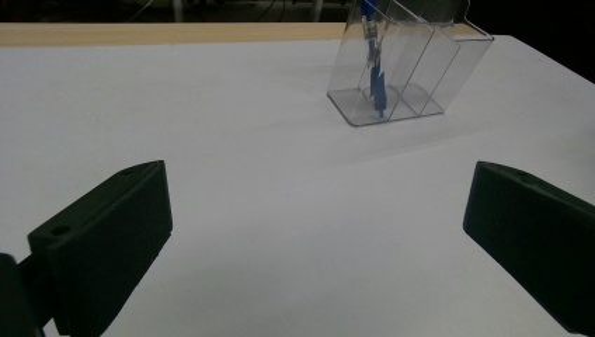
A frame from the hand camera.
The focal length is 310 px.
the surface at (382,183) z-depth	25 cm
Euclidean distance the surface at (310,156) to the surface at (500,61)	40 cm
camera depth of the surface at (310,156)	26 cm
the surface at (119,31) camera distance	37 cm
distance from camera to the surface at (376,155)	27 cm
